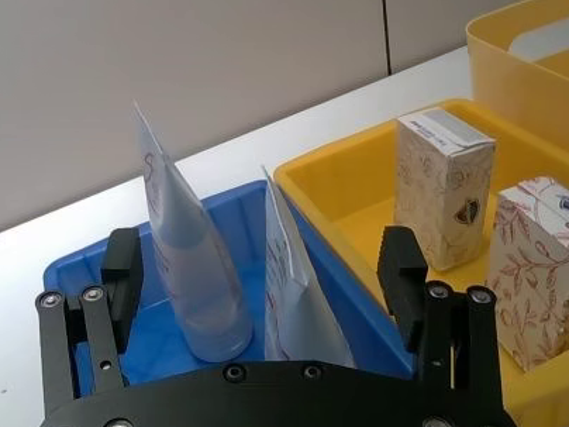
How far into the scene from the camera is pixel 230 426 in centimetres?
11.0

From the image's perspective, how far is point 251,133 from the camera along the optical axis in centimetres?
61.2

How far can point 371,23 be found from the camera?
0.638 meters

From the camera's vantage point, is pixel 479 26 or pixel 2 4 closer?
pixel 2 4

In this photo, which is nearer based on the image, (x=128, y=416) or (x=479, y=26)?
(x=128, y=416)

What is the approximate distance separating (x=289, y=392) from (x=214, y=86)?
1.626 ft

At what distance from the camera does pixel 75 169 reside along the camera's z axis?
0.542 meters

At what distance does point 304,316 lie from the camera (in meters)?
0.205

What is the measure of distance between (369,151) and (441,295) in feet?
0.981

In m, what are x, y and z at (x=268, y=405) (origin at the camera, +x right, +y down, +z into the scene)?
(-0.003, 0.039, 0.115)

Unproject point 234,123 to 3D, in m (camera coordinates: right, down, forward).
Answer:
(-0.056, -0.101, 0.614)

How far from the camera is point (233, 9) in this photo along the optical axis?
54.2 centimetres

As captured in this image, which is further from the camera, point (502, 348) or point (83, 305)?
point (502, 348)

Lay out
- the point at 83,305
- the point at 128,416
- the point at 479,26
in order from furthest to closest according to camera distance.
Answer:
the point at 479,26
the point at 83,305
the point at 128,416

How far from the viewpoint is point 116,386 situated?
0.438 feet

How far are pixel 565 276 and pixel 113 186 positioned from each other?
434 millimetres

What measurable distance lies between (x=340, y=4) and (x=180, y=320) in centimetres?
41.1

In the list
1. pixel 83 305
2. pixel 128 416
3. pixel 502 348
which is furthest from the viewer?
pixel 502 348

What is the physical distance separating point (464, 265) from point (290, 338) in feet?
0.773

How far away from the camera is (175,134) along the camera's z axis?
58.1 cm

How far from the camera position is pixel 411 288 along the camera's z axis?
0.166 meters

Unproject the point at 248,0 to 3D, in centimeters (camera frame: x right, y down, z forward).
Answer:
(-3.6, -21.5, 54.6)

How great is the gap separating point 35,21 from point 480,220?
0.391m
